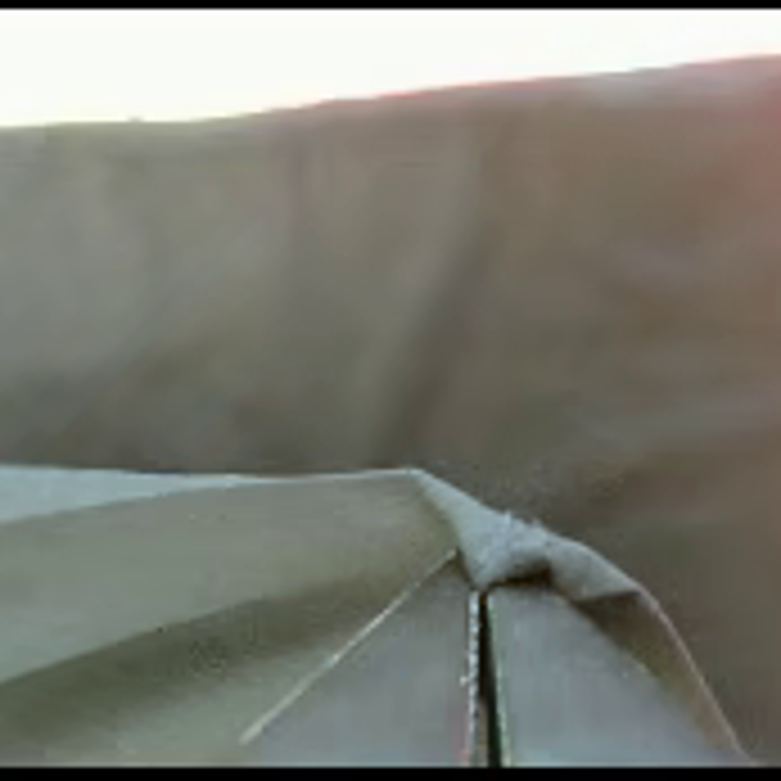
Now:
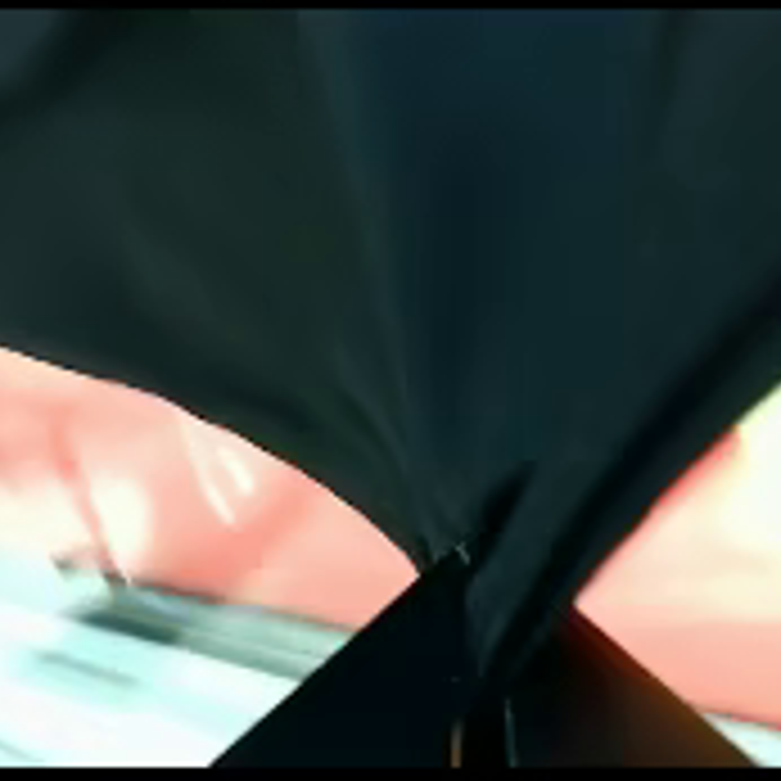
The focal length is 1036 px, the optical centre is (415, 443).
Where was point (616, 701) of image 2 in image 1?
on the gripper
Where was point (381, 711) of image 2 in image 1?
on the gripper
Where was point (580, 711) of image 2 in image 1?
on the gripper
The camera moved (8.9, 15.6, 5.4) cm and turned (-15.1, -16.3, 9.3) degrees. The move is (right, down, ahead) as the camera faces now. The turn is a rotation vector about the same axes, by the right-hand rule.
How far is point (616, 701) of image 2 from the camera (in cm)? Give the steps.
In image 1: it moves with the camera, so can't triangulate
Depth ≈ 11.4 cm
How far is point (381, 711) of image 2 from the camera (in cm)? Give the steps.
In image 1: it moves with the camera, so can't triangulate
Depth ≈ 11.2 cm
